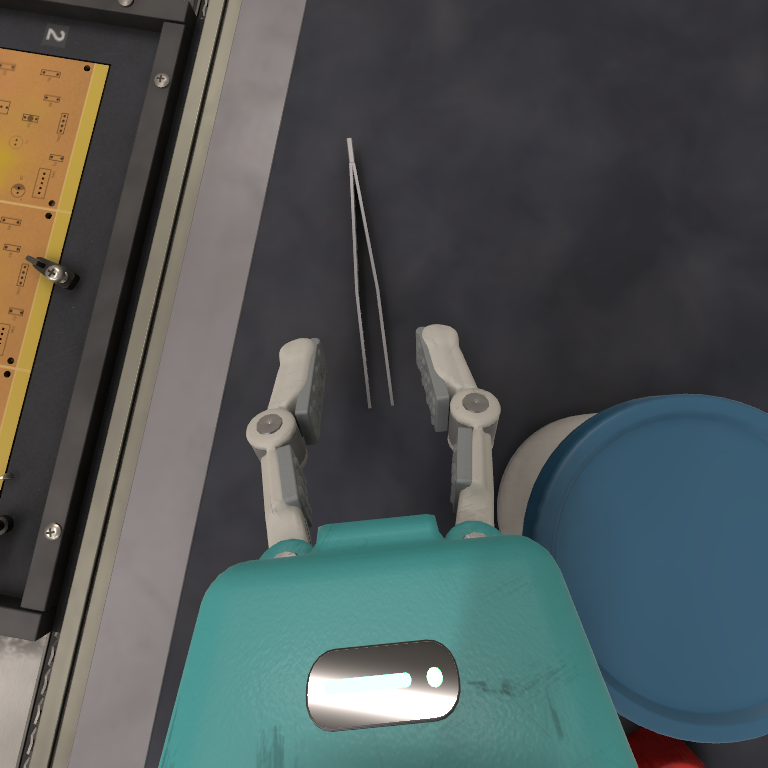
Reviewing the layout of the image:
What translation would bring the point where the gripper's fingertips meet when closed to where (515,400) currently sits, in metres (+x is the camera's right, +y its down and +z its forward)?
(0.062, 0.012, 0.041)

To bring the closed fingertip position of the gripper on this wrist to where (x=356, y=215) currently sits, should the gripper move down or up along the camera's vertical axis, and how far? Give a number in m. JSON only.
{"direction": "up", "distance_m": 0.073}

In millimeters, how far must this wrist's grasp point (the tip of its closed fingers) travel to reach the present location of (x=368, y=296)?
57

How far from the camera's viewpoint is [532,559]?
0.055 meters

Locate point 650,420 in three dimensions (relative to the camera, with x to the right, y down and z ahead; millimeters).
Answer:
(77, 11, 105)

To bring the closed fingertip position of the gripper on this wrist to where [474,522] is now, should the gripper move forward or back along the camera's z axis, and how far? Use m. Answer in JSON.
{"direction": "back", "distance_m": 0.048}

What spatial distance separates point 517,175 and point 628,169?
52 millimetres

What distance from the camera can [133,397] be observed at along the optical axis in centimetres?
16.4

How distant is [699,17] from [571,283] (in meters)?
0.147

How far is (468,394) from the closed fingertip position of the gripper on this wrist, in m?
0.036

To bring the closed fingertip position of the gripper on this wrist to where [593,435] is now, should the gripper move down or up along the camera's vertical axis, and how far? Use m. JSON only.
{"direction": "down", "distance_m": 0.020}

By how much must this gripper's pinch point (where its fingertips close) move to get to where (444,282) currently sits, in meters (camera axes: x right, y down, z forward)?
(0.032, -0.041, 0.045)

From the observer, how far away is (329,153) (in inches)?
6.73

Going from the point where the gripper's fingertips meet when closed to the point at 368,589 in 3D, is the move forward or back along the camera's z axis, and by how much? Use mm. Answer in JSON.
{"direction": "back", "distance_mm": 67}

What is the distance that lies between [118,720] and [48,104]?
0.938 feet

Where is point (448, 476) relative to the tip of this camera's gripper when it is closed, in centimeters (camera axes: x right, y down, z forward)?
(3.2, 4.5, 3.8)

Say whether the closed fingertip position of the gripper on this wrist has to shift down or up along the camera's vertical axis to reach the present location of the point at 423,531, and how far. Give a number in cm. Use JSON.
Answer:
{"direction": "down", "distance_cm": 3.0}

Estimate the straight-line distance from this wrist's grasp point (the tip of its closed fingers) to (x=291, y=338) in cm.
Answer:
6.0

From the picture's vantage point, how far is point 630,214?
0.167m

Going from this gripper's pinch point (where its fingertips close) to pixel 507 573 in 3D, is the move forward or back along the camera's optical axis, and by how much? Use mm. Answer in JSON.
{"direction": "back", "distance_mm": 67}
